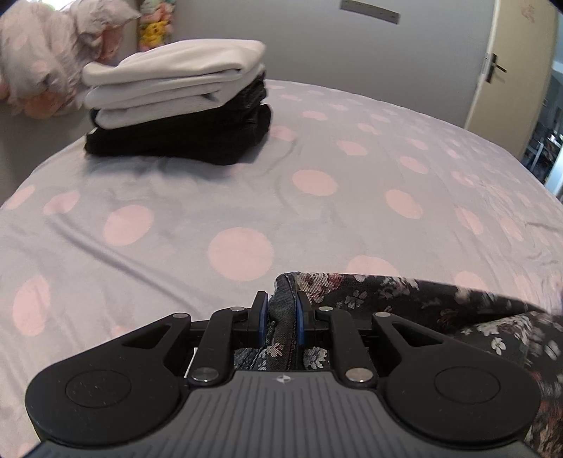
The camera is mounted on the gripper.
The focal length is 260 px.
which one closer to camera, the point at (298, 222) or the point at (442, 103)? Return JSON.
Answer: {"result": "point at (298, 222)"}
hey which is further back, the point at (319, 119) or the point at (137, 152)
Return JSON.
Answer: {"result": "point at (319, 119)"}
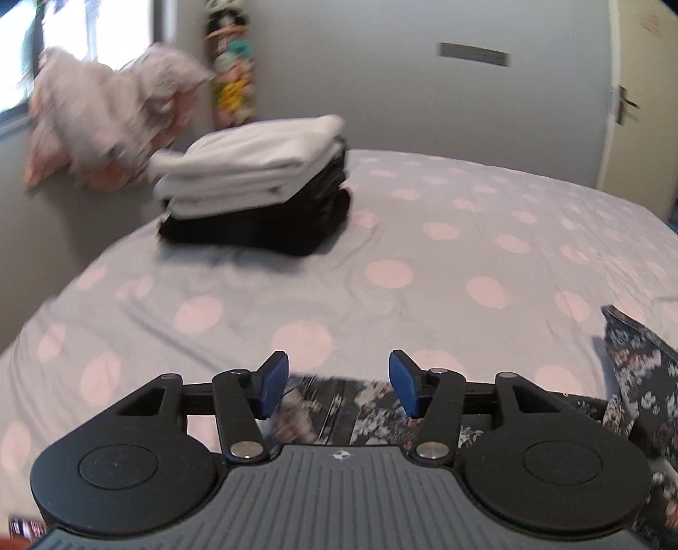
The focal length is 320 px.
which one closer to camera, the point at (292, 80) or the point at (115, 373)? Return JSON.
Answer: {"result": "point at (115, 373)"}
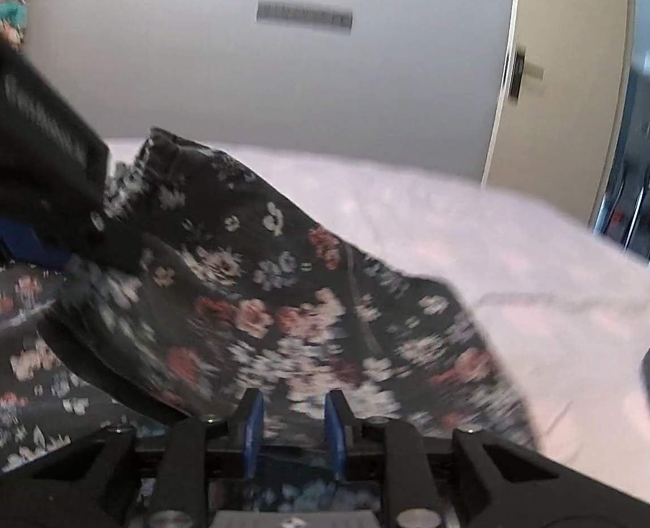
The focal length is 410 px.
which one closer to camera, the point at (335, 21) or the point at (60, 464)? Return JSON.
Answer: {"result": "point at (60, 464)"}
